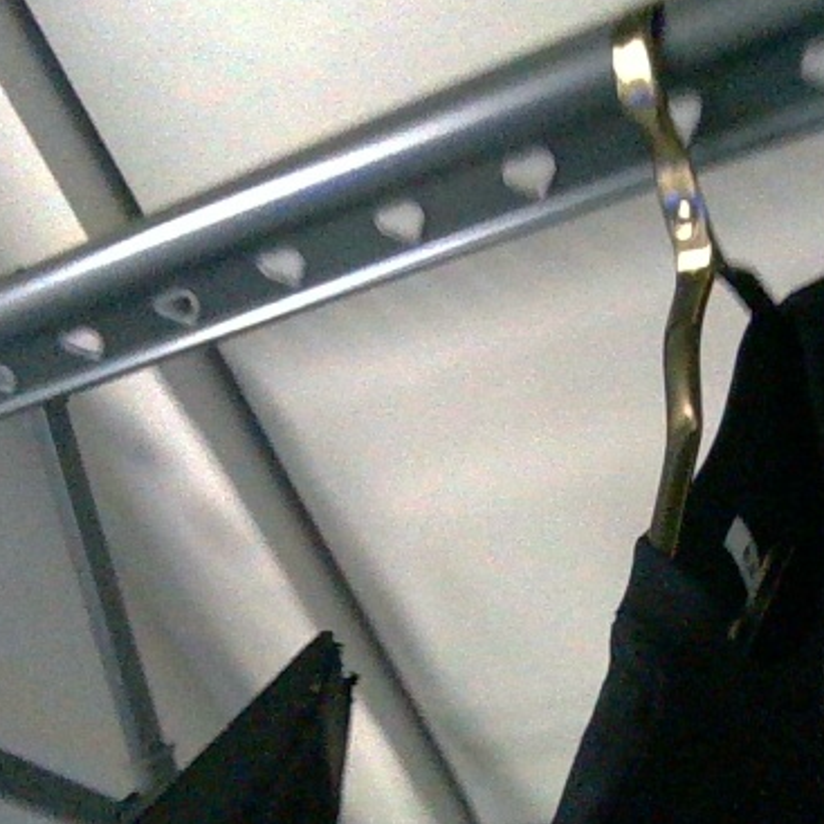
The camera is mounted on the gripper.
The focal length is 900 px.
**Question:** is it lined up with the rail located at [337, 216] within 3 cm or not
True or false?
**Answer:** False

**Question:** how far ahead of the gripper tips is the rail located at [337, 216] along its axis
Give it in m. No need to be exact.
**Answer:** 0.24 m

